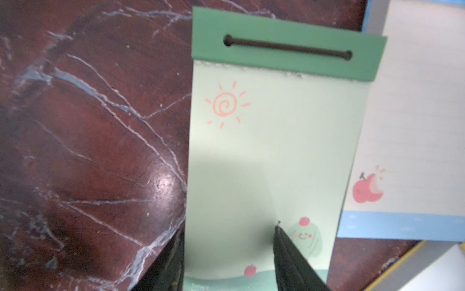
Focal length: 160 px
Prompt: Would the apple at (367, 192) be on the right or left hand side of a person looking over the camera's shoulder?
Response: right

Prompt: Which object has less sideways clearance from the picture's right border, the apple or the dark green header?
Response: the apple

